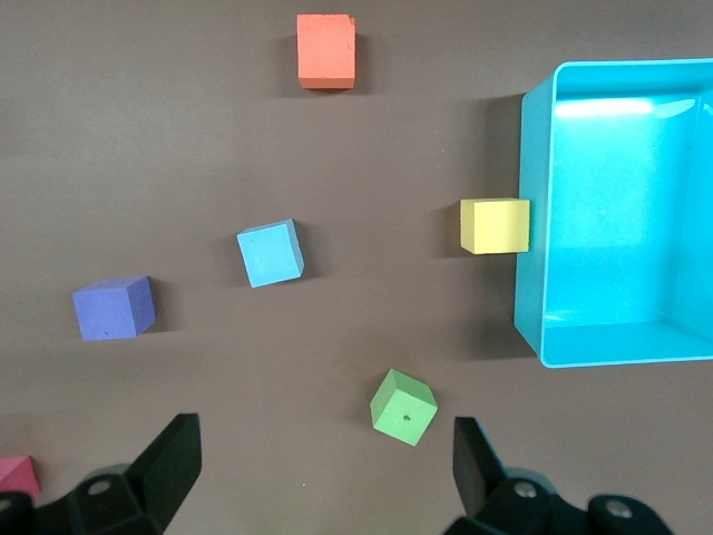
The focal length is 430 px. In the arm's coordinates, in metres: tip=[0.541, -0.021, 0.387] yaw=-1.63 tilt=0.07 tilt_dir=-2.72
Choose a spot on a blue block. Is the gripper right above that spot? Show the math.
Blue block: pixel (115, 309)
Going straight down, the gripper lands at: (337, 262)
Offset right in the picture ≈ -0.253 m
Offset up in the picture ≈ -0.040 m
Picture right, in the arm's axes = (cos(yaw), sin(yaw)) = (cos(-1.63), sin(-1.63)) = (-0.059, -0.998)
Picture up, in the arm's axes = (-sin(yaw), cos(yaw)) = (0.998, -0.059)
Move = offset right * picture right + offset up * picture up = -0.253 * (-0.059, -0.998) + (-0.040) * (0.998, -0.059) = (-0.025, 0.255) m
New position = tip + move = (0.541, -0.021) + (-0.025, 0.255) = (0.516, 0.234) m
Length of the move = sqrt((-0.025)^2 + 0.255^2) = 0.256 m
Lined up (within 0.02 m)? 0.256 >= 0.02, so no
